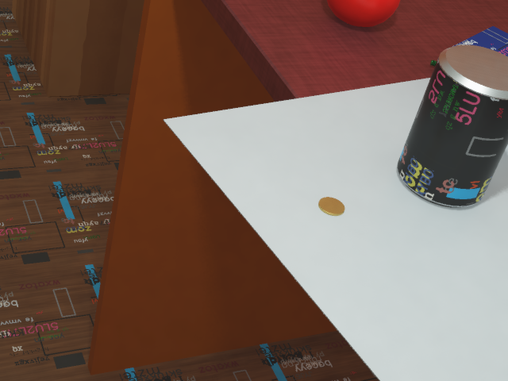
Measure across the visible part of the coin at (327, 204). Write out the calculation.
True size ≈ 1.9 cm
Edge pixels: (319, 202), (343, 210)
Size in the image = √((343 − 319)² + (210 − 202)²) = 25 px
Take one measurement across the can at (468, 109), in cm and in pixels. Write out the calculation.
True size ≈ 12.7 cm
Edge pixels: (433, 202), (492, 50)
Size in the image = √((492 − 433)² + (202 − 50)²) = 163 px
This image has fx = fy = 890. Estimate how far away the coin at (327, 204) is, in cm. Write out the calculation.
Distance from the camera = focal length × true size / size in the image = 890 × 1.9 / 25 = 67.6 cm
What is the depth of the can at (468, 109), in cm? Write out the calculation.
Distance from the camera = focal length × true size / size in the image = 890 × 12.7 / 163 = 69.3 cm
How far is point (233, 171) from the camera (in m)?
0.683
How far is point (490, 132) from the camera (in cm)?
66.0
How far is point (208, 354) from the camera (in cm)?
158.1
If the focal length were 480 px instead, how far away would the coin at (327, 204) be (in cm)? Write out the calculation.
Distance from the camera = focal length × true size / size in the image = 480 × 1.9 / 25 = 36.5 cm
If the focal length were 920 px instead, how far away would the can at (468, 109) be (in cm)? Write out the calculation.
Distance from the camera = focal length × true size / size in the image = 920 × 12.7 / 163 = 71.7 cm
